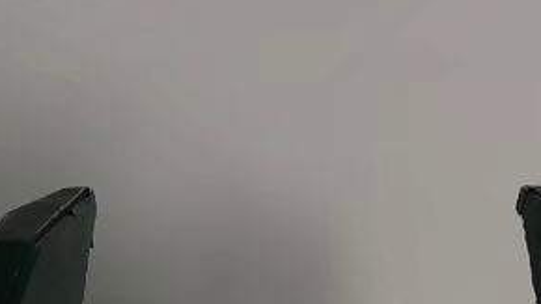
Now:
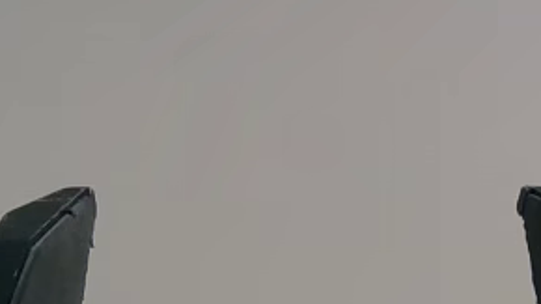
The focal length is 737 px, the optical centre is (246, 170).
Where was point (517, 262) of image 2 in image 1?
out of view
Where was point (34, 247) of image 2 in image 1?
on the gripper
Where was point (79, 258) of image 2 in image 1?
on the gripper
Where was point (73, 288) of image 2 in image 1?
on the gripper
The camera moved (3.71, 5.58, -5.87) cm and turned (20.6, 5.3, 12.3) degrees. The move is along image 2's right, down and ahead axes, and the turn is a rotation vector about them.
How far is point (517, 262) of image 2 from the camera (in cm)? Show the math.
Match in image 1: out of view, so can't triangulate
Depth ≈ 23.1 cm
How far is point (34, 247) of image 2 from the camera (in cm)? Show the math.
Match in image 1: it moves with the camera, so can't triangulate
Depth ≈ 9.6 cm
